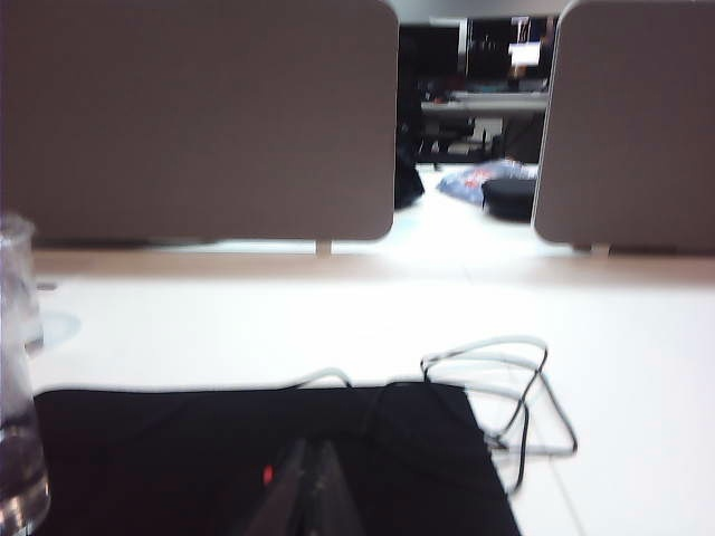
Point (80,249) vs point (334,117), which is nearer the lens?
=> Checking point (80,249) against point (334,117), the one with less depth is point (334,117).
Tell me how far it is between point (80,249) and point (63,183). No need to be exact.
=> The estimated distance from point (63,183) to point (80,249) is 11 centimeters.
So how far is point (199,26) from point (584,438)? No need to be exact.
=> Going straight from point (199,26) to point (584,438) covers 59 centimeters.
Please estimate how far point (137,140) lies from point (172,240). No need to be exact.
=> The estimated distance from point (172,240) to point (137,140) is 17 centimeters.
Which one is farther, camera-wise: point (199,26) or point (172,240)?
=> As for point (199,26) and point (172,240), the farther away is point (172,240).
